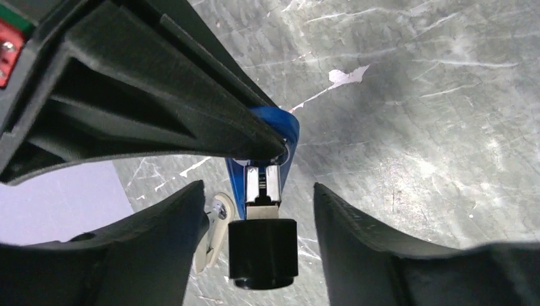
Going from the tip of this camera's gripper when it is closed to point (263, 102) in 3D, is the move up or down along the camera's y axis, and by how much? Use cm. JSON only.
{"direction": "up", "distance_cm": 3.9}

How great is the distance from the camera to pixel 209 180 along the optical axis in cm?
38.1

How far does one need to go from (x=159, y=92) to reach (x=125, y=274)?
49 millimetres

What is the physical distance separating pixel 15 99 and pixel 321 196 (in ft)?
0.361

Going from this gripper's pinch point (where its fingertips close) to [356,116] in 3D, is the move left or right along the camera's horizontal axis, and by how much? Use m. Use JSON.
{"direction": "right", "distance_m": 0.075}

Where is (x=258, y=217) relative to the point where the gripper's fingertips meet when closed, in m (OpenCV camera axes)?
(0.002, 0.007, -0.042)

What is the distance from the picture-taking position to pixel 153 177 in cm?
49.8

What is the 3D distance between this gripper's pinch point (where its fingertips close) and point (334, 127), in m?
0.112

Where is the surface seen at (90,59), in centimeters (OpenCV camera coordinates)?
(-4.3, -2.3, 6.6)

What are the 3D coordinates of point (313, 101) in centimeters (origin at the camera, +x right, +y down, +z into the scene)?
(3.9, -4.7, 23.9)

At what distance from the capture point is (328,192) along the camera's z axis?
0.406 ft

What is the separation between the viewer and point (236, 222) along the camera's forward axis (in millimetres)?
100

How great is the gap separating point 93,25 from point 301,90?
193mm

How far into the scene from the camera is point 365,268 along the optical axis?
71 mm

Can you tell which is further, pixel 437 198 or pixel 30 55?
pixel 437 198

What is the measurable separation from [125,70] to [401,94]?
0.179 m

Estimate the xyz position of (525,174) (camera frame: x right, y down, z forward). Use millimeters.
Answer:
(152, 12, 161)

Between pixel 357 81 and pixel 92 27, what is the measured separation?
0.182 m

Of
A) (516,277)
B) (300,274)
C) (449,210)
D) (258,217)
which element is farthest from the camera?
(300,274)

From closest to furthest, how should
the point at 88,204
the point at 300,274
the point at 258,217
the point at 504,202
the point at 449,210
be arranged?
the point at 258,217 < the point at 504,202 < the point at 449,210 < the point at 300,274 < the point at 88,204

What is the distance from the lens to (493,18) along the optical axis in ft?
0.494

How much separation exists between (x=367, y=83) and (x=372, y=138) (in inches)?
1.68

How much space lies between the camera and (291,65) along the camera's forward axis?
24.3 centimetres

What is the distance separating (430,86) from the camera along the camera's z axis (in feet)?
0.588

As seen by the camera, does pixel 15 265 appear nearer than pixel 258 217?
Yes

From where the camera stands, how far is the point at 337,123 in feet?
0.757

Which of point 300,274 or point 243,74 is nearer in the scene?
point 243,74
